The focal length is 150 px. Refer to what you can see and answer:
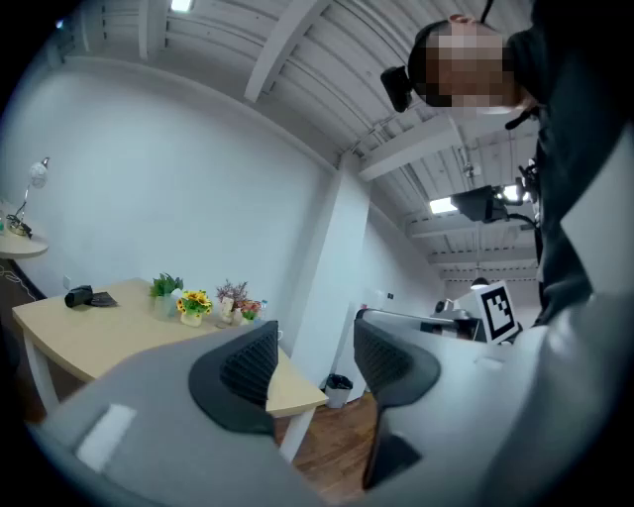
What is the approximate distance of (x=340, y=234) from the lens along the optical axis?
1.423 metres

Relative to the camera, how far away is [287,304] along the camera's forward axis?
1.389 meters

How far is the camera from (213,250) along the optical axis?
3.546 ft

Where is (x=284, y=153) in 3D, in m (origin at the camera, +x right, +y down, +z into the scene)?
(-0.325, -1.019, 1.359)

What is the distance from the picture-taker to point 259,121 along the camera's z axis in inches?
47.01

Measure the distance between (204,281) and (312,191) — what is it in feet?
4.404

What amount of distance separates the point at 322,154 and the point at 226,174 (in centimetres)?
102.4

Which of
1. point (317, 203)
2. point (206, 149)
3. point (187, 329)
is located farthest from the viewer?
point (317, 203)

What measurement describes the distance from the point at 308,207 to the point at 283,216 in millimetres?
295

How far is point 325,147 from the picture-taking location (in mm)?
1516

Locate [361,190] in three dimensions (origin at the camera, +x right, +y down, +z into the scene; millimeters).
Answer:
(508, -709, 1593)

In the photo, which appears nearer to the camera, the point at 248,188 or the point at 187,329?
the point at 187,329

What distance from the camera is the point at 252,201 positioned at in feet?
4.033

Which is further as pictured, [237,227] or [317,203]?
[317,203]

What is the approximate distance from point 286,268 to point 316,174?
1082 millimetres

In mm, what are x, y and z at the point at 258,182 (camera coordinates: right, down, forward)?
(-535, -644, 1247)

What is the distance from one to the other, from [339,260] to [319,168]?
107.5 cm

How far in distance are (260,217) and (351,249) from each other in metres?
0.920

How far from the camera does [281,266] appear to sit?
54.13 inches

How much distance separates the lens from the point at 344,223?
1454 mm

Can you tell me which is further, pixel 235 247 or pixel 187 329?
pixel 235 247

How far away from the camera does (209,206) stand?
3.439 ft

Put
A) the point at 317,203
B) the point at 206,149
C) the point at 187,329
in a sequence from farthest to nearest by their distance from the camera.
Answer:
the point at 317,203 → the point at 206,149 → the point at 187,329
